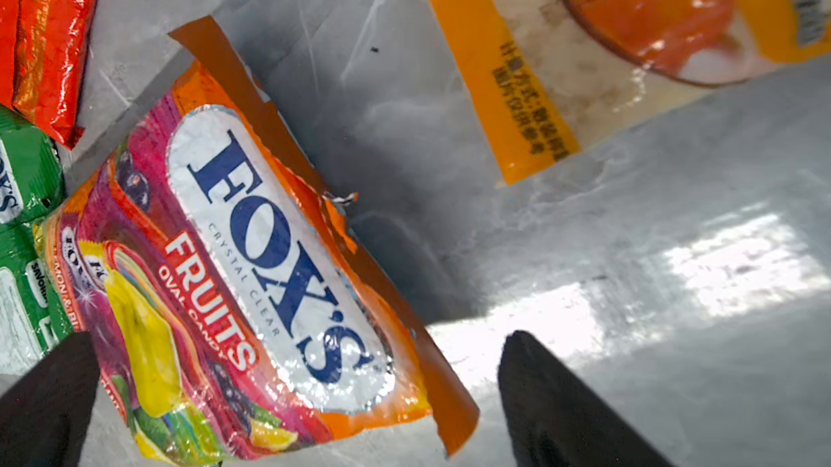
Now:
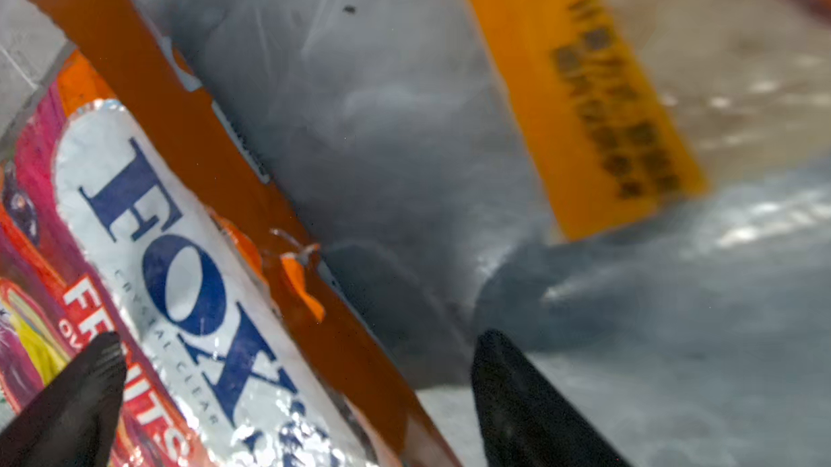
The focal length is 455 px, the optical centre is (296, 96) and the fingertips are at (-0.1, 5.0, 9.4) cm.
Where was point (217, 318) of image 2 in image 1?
[282, 254]
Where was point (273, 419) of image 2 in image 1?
[319, 327]
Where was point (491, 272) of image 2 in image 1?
[469, 229]
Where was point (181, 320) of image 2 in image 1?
[256, 258]
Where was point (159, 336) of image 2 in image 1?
[238, 271]
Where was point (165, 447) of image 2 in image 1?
[236, 359]
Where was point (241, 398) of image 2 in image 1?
[297, 312]
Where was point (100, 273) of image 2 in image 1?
[197, 227]
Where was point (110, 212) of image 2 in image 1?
[209, 182]
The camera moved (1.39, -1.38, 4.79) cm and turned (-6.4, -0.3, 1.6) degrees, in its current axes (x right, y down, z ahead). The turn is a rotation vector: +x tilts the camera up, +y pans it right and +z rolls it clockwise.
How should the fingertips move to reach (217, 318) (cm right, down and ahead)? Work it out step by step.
Same point in image 1: (282, 254)
Lens distortion: small
Corrected for the turn = (282, 254) rotated by (6.4, 0.3, -1.6) degrees = (288, 199)
Disparity in y = 199 - 318 = -119 px
Pixels from centre = 199 - 96 = 103 px
Depth = (focal length × move down - pixels from centre × move ahead) / disparity = (455 × (-1.38) - 103 × 4.79) / (-119) = (-627.9 - 493.37) / (-119) = -1121.27 / (-119) = 9.4 cm
Right of the camera ≈ -1.6 cm
Down from the camera ≈ 4.3 cm
Offset = (right, down, depth) - fingertips = (-1.6, 4.3, 9.4) - (-0.1, 5.0, 9.4) = (-1.5, -0.7, 0.0) cm
Between the fingers? yes
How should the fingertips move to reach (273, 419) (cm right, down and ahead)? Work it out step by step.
Same point in image 1: (319, 327)
Lens distortion: small
Corrected for the turn = (319, 327) rotated by (6.4, 0.3, -1.6) degrees = (326, 266)
Disparity in y = 266 - 419 = -153 px
Pixels from centre = 266 - 96 = 170 px
Depth = (focal length × move down - pixels from centre × move ahead) / disparity = (455 × (-1.38) - 170 × 4.79) / (-153) = (-627.9 - 814.3) / (-153) = -1442.2 / (-153) = 9.4 cm
Right of the camera ≈ -0.5 cm
Down from the camera ≈ 6.3 cm
Offset = (right, down, depth) - fingertips = (-0.5, 6.3, 9.4) - (-0.1, 5.0, 9.4) = (-0.4, 1.3, 0.0) cm
Between the fingers? maybe
